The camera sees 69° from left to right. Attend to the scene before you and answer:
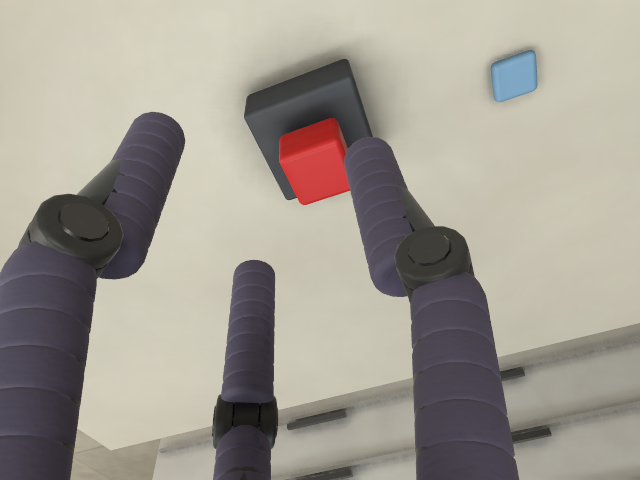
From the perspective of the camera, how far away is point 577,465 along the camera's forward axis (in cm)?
143.0

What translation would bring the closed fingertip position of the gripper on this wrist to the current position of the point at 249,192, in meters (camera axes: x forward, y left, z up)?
(0.327, 0.053, 0.040)

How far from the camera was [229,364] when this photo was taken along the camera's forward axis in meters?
0.126

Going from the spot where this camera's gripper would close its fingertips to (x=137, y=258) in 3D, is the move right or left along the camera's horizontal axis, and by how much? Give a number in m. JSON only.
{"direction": "left", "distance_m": 0.018}

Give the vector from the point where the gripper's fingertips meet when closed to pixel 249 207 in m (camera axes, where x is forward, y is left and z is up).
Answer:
(0.339, 0.054, 0.027)

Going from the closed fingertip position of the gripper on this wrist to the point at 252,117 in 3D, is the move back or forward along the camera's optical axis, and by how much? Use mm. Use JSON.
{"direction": "forward", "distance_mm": 232}

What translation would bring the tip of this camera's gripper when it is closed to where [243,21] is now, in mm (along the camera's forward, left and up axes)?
(223, 42, 159)

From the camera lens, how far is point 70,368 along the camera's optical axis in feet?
0.209

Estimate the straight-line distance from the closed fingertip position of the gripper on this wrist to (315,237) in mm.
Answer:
370

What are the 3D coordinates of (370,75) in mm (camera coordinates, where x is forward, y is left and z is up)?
(385, -42, 136)

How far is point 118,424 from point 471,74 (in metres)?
0.706

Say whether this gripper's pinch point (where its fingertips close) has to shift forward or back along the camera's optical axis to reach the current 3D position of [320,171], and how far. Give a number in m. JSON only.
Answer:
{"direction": "forward", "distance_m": 0.215}

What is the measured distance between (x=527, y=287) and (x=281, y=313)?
0.997 ft

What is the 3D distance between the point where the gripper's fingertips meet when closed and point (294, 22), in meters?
0.276

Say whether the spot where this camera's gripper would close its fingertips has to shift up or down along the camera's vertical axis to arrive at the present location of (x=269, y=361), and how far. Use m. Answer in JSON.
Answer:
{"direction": "down", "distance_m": 0.040}

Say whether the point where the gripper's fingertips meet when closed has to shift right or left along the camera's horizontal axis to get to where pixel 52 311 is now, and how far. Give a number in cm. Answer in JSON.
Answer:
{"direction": "left", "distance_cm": 2.2}

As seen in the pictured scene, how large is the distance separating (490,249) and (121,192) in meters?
0.492

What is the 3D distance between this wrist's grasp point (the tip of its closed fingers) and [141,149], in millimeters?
37

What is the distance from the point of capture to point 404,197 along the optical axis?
4.16 inches

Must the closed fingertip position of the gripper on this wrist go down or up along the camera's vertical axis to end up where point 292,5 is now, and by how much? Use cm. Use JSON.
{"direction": "up", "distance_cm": 16.8}
